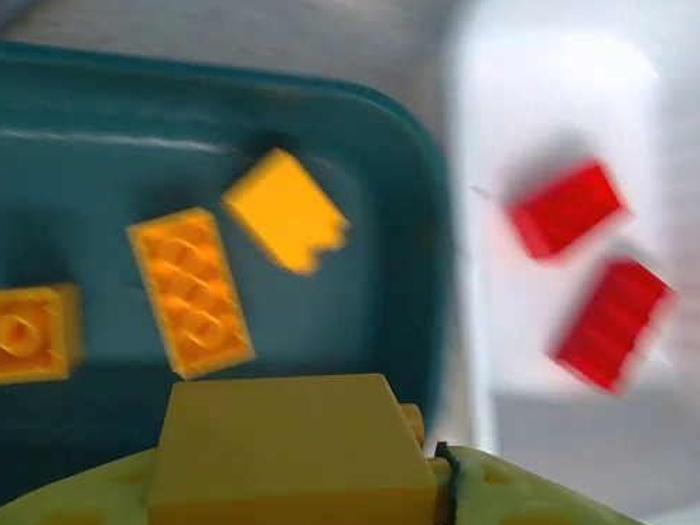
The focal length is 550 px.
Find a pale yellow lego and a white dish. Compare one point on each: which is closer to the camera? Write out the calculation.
Pale yellow lego: at (282, 207), depth ≈ 22.7 cm
White dish: at (608, 54), depth ≈ 28.1 cm
Comparison: 22.7 < 28.1
Closer: pale yellow lego
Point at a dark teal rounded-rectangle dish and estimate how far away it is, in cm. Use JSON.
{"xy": [6, 162], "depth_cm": 23.2}
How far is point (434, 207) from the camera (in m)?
0.21
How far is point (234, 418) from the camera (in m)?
0.09
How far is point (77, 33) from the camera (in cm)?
23.8
